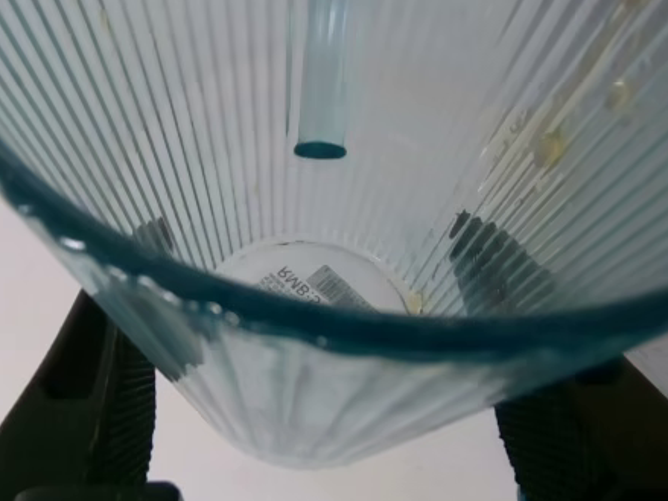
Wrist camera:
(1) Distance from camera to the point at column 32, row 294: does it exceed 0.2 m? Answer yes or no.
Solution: Yes
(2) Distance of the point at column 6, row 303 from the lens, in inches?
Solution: 16.0 in
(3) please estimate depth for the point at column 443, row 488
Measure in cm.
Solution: 53.9 cm
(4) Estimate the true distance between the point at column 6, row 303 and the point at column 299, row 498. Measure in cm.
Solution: 34.6 cm
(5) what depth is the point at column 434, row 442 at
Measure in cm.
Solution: 52.1 cm
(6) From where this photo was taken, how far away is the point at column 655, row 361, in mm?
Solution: 352 mm
